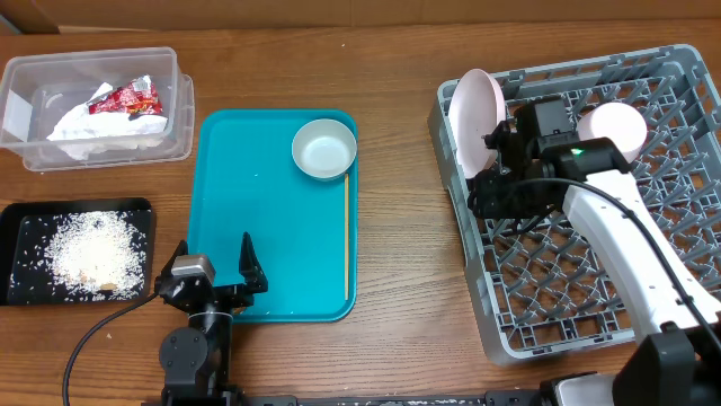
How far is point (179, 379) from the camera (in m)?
0.574
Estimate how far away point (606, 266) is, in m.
0.508
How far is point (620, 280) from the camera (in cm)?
48.6
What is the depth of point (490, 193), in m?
0.717
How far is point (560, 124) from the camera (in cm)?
61.8
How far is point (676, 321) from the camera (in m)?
0.421
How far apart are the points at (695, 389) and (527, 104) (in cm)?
35.0
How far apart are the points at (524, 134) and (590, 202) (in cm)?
15.7
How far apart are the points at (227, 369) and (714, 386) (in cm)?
53.3
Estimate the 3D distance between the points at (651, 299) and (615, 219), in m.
0.087
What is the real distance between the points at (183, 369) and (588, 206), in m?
0.471
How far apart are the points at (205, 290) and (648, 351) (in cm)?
52.3
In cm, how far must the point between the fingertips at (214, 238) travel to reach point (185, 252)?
4.9
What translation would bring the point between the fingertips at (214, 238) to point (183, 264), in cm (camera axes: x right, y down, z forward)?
-4.7, 3.8, 0.1
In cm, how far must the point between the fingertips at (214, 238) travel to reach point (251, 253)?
6.2
